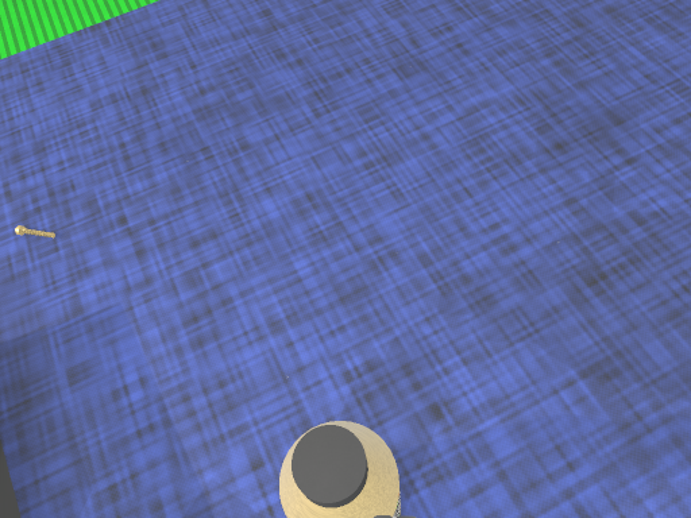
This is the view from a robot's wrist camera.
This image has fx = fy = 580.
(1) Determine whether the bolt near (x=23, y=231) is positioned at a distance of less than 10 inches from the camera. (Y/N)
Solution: N
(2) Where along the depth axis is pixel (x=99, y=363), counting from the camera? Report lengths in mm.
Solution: Somewhere near 406 millimetres.
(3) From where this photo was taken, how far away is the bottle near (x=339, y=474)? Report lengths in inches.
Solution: The camera is 9.0 inches from the bottle near (x=339, y=474).
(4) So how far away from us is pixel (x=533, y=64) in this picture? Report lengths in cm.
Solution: Around 51.7 centimetres.
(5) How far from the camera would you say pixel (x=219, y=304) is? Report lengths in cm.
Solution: Somewhere near 42.2 centimetres.
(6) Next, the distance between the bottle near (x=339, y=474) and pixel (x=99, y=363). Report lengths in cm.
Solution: 24.5 centimetres
